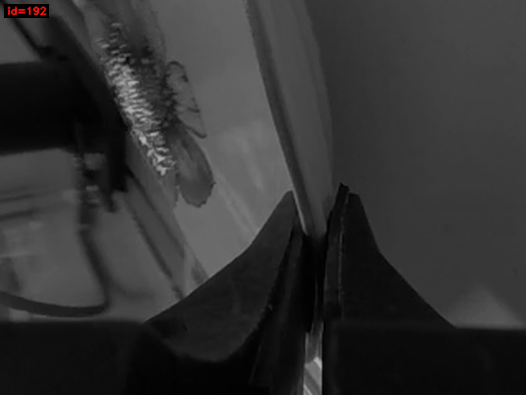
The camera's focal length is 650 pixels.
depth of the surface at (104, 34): 26.0 centimeters
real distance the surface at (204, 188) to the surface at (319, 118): 11.3 centimeters
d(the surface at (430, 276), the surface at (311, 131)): 5.5 centimeters
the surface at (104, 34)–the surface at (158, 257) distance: 14.4 centimeters
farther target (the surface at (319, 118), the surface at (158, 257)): the surface at (158, 257)
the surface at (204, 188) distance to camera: 24.2 centimeters
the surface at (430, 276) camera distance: 15.9 centimeters
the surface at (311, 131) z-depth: 12.8 centimeters
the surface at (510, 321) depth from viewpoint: 13.7 centimeters
